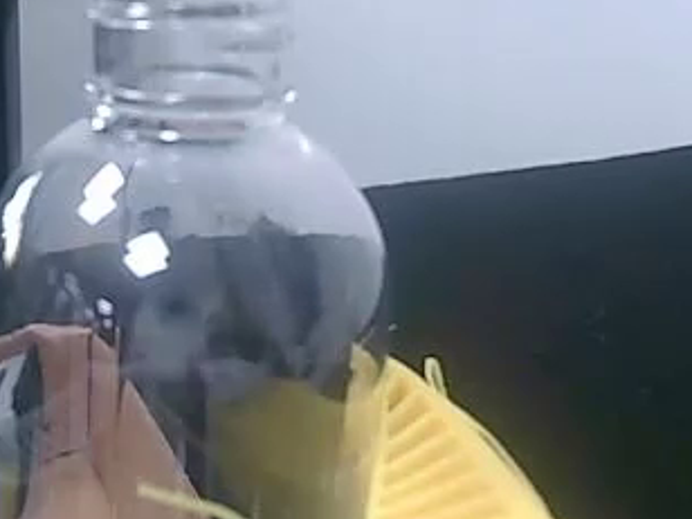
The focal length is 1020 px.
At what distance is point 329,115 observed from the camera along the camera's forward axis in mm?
1361

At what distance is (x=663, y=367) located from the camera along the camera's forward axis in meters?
0.490

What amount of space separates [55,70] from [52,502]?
5.608 feet

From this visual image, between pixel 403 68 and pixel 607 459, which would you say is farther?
pixel 403 68

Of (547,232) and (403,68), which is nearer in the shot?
(547,232)

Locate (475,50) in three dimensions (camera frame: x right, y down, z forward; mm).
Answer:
(135, -222, 1112)

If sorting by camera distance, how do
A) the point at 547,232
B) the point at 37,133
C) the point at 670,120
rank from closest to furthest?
the point at 547,232, the point at 670,120, the point at 37,133

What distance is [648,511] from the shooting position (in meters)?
0.393

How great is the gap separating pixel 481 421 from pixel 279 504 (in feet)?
1.091

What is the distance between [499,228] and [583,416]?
0.620 ft

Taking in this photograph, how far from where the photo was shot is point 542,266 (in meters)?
0.574

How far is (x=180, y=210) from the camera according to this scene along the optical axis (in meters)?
0.097

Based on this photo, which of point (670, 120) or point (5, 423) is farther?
point (670, 120)

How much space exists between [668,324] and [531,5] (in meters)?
0.585

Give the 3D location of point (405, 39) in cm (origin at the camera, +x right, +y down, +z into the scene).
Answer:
(6.9, -25.7, 121.0)

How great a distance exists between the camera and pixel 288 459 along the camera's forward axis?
4.01 inches

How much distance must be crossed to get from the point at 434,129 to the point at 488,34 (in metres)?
0.135

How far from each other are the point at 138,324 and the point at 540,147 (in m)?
0.992

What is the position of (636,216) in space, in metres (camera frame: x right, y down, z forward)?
(0.172, -0.026, 0.652)

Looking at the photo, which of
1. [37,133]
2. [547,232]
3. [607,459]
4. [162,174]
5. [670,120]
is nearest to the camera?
[162,174]

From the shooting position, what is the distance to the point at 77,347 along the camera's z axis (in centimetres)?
9.7

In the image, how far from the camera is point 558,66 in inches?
40.34

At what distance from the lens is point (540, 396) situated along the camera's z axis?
17.75 inches
